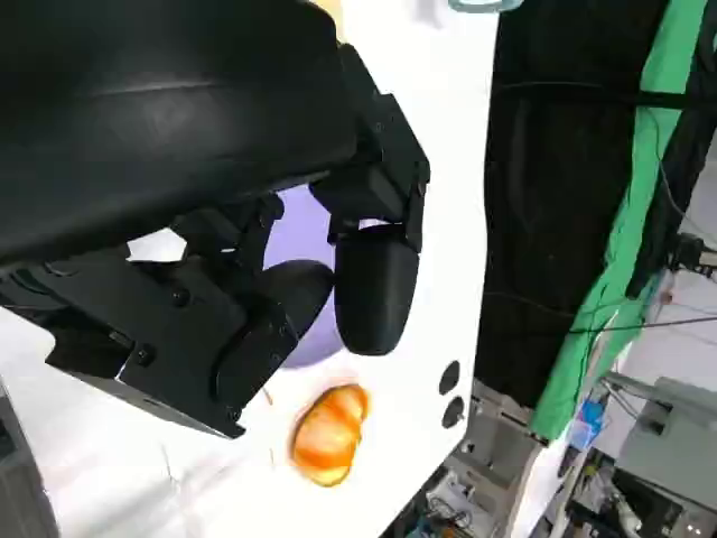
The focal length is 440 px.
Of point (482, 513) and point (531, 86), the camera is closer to point (531, 86).
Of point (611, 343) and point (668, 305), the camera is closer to point (611, 343).
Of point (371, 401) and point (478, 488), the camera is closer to point (371, 401).
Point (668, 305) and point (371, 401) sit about 145 cm from each other.
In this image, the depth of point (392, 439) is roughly 58 cm.
